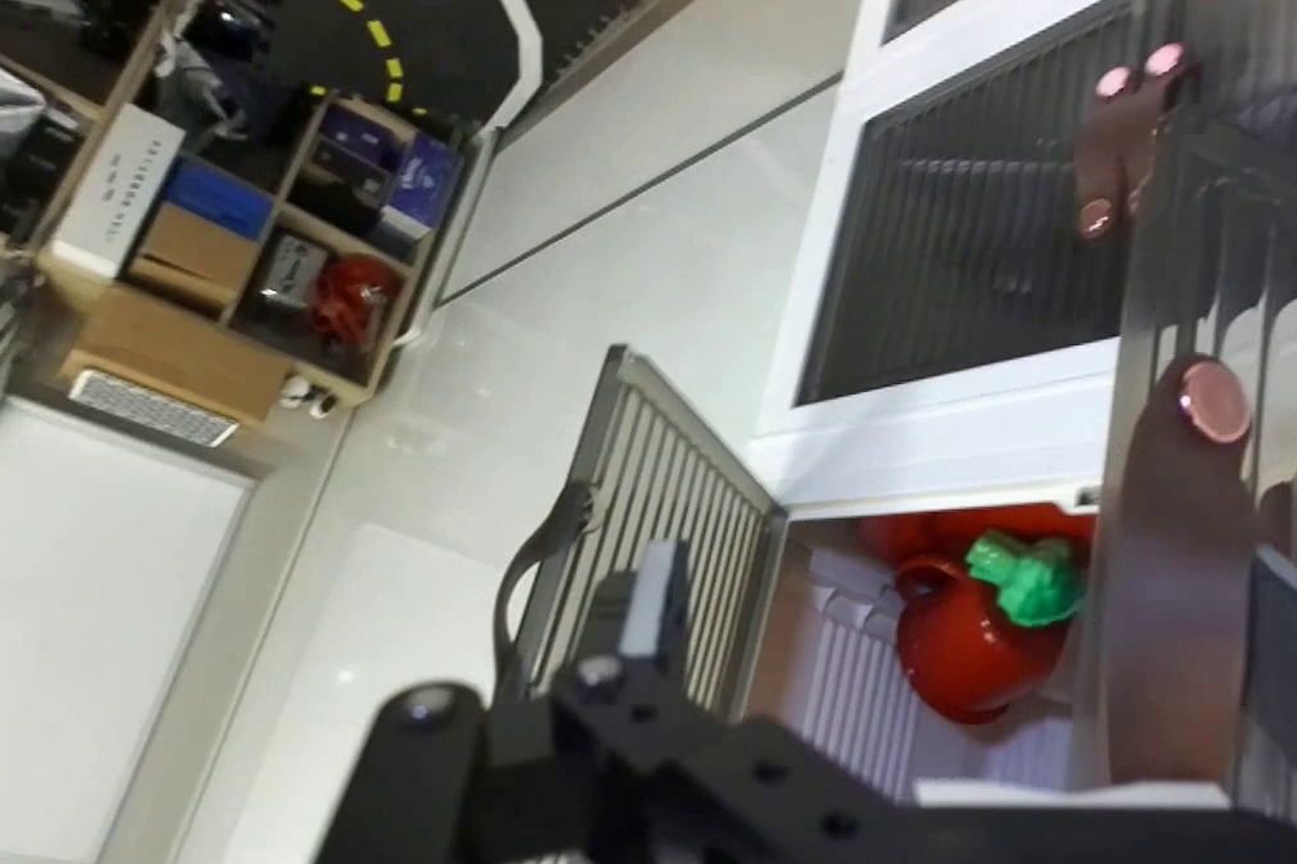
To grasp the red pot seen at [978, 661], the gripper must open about 3.6 in.
